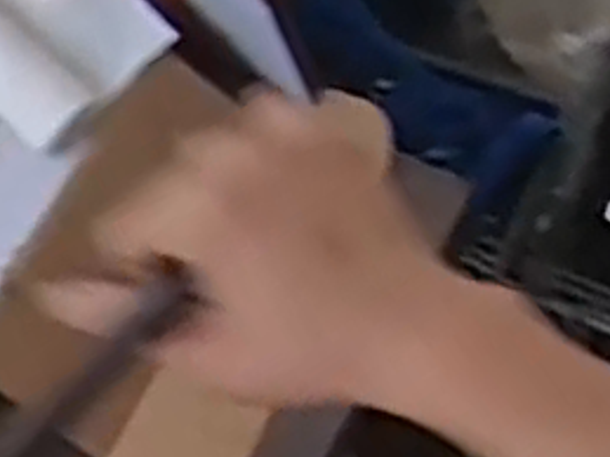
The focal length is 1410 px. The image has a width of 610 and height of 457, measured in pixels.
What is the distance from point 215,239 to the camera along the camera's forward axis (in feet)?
1.509

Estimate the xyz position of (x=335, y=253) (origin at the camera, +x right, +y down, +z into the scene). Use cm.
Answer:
(1.0, 0.8, 46.1)

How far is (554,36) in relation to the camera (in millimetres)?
1838

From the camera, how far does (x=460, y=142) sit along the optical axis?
5.790 feet

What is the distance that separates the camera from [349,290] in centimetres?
45.5

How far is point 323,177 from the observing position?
47.4 cm

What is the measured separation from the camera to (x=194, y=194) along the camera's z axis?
18.42 inches

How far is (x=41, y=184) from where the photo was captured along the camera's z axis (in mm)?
909

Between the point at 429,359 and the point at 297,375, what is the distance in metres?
0.043

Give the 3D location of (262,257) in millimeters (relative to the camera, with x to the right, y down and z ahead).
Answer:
(-14, 9, 454)

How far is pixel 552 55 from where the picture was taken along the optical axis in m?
1.818

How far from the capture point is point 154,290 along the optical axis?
1.544 feet

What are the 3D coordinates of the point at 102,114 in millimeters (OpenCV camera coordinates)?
(-136, -77, 937)

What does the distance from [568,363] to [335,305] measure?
2.97 inches
